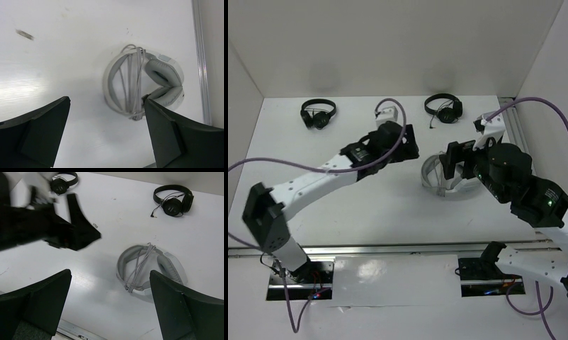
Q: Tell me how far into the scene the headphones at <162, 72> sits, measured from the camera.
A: Roughly 0.349m.
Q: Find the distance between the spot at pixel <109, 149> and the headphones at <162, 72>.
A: About 0.247m apart.
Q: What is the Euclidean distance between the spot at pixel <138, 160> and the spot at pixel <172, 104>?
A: Roughly 0.196m.
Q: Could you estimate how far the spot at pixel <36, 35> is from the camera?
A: Estimated at 0.305m.
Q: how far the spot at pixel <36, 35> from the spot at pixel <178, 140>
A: I'd say 0.341m.
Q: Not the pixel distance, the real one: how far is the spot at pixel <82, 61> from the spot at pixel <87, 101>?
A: Somewhere around 0.101m.
